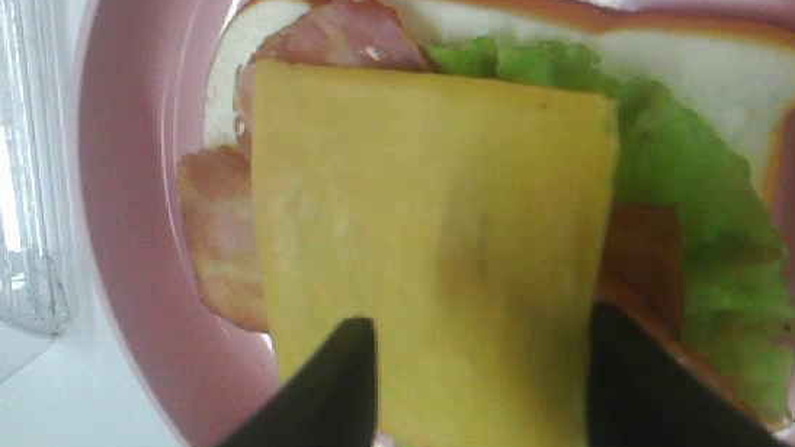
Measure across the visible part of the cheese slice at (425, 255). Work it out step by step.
True size ~ 7.4 cm
Edges: (411, 446), (439, 76)
Apparent size = sqrt((439 - 411)**2 + (446 - 76)**2) = 371 px
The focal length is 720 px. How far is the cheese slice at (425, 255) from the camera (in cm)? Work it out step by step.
Distance = focal length * true size / apparent size = 720 * 7.4 / 371 = 14.4 cm
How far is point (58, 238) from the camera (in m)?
0.243
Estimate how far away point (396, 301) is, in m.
0.143
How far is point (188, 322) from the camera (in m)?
0.207
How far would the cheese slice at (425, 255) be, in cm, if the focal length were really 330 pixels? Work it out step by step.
Distance = focal length * true size / apparent size = 330 * 7.4 / 371 = 6.6 cm
